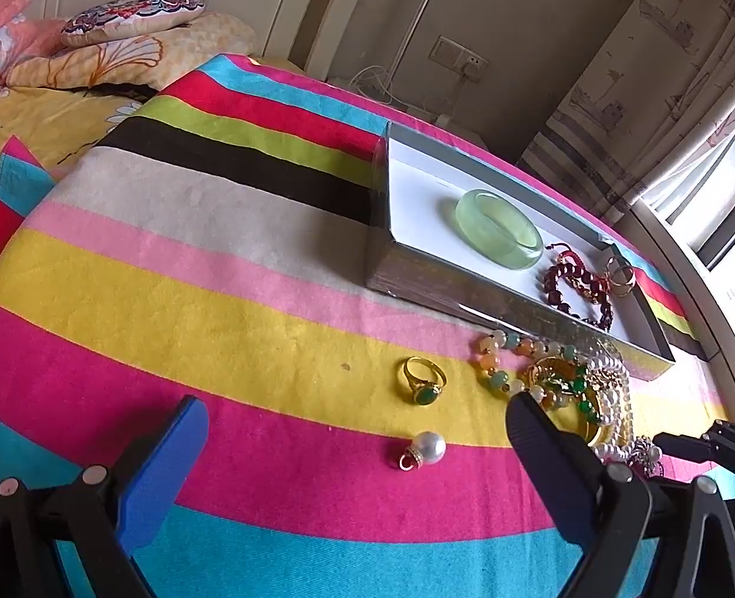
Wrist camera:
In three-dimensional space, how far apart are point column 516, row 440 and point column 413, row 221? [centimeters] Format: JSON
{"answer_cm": 17.1}
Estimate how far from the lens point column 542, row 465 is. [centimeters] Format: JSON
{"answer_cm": 8.3}
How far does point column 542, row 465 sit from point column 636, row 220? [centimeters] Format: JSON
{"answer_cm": 81.1}
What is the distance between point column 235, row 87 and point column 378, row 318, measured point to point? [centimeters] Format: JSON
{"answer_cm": 27.9}
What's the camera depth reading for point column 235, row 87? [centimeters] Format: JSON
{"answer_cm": 29.3}
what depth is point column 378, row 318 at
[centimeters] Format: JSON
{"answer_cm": 17.6}
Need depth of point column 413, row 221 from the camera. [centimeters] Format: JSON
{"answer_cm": 24.1}
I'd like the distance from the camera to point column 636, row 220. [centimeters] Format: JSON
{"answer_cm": 63.3}
